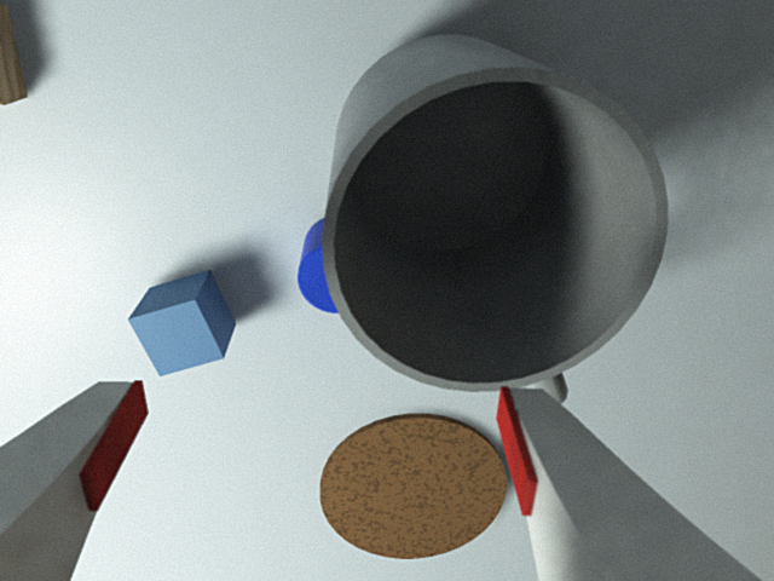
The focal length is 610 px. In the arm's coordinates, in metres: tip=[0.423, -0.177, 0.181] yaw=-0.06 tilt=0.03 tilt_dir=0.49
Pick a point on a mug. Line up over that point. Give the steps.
Mug: pixel (487, 217)
Spot straight below the gripper: (338, 212)
Offset right in the picture ≈ 0.062 m
Offset up in the picture ≈ 0.000 m
Picture right, in the arm's axes = (cos(yaw), sin(yaw)) = (cos(-0.06), sin(-0.06)) = (0.998, -0.060)
Picture up, in the arm's axes = (-sin(yaw), cos(yaw)) = (0.060, 0.998)
Move = offset right · picture right + offset up · picture up = 0.062 · (0.998, -0.060) + 0.000 · (0.060, 0.998) = (0.062, -0.004) m
Target = tip + move = (0.423, -0.177) + (0.062, -0.004) = (0.485, -0.181) m
Distance to move = √(0.062² + (-0.004)²) = 0.062 m
Lined up before moving (within 0.02 m)? 0.062 ≥ 0.02, so no
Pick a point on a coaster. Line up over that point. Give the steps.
Coaster: pixel (413, 485)
Spot straight below the gripper: (338, 212)
Offset right in the picture ≈ 0.038 m
Offset up in the picture ≈ -0.148 m
Picture right, in the arm's axes = (cos(yaw), sin(yaw)) = (cos(-0.06), sin(-0.06)) = (0.998, -0.060)
Picture up, in the arm's axes = (-sin(yaw), cos(yaw)) = (0.060, 0.998)
Move = offset right · picture right + offset up · picture up = 0.038 · (0.998, -0.060) + (-0.148) · (0.060, 0.998) = (0.029, -0.150) m
Target = tip + move = (0.423, -0.177) + (0.029, -0.150) = (0.452, -0.327) m
Distance to move = √(0.029² + (-0.150)²) = 0.153 m
Lined up before moving (within 0.02 m)? 0.153 ≥ 0.02, so no
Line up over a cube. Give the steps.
Cube: pixel (183, 323)
Spot straight below the gripper: (338, 212)
Offset right in the picture ≈ -0.061 m
Offset up in the picture ≈ -0.037 m
Picture right, in the arm's axes = (cos(yaw), sin(yaw)) = (cos(-0.06), sin(-0.06)) = (0.998, -0.060)
Picture up, in the arm's axes = (-sin(yaw), cos(yaw)) = (0.060, 0.998)
Move = offset right · picture right + offset up · picture up = -0.061 · (0.998, -0.060) + (-0.037) · (0.060, 0.998) = (-0.063, -0.033) m
Target = tip + move = (0.423, -0.177) + (-0.063, -0.033) = (0.360, -0.210) m
Distance to move = √((-0.063)² + (-0.033)²) = 0.071 m
Lined up before moving (within 0.02 m)? 0.071 ≥ 0.02, so no
